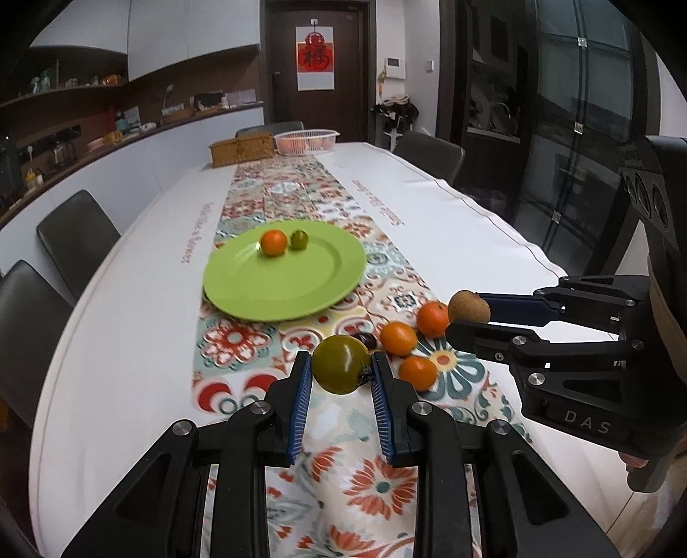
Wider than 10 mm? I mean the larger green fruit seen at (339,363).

Yes.

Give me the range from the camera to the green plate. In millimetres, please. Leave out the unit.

326

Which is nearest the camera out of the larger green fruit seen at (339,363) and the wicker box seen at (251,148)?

larger green fruit

